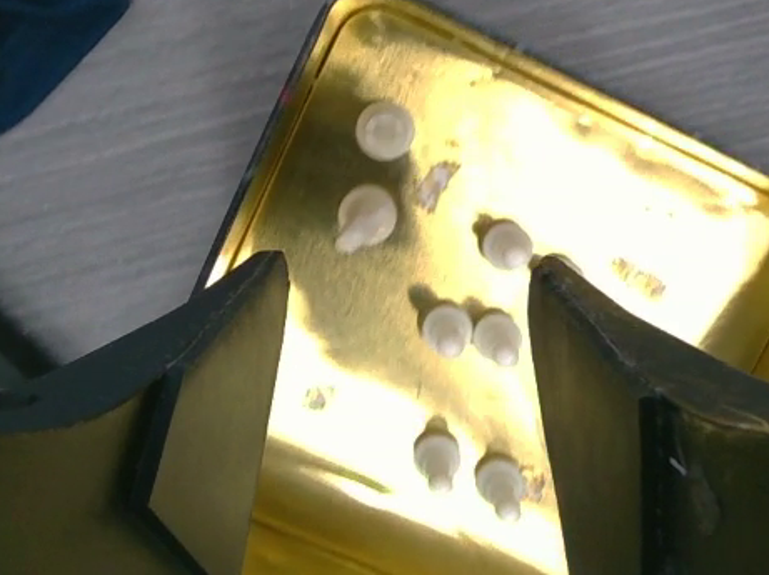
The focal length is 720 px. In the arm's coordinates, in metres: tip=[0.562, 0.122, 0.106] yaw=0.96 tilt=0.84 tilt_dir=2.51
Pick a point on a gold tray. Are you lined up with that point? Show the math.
Gold tray: pixel (728, 257)
Spot straight below the gripper: (402, 232)
Gap right in the picture: about 0.105 m
Gap up in the picture: about -0.008 m
Picture right, in the arm's axes = (cos(yaw), sin(yaw)) = (cos(0.96), sin(0.96)) = (0.574, 0.819)
Picture up, in the arm's axes = (-sin(yaw), cos(yaw)) = (-0.819, 0.574)
Move = gap right * picture right + gap up * picture up = 0.105 * (0.574, 0.819) + (-0.008) * (-0.819, 0.574) = (0.067, 0.081) m
Goal = tip + move = (0.562, 0.122) + (0.067, 0.081) = (0.629, 0.203) m
Length of the move = sqrt(0.067^2 + 0.081^2) = 0.105 m
Lined up (within 0.02 m)? 0.105 >= 0.02, so no
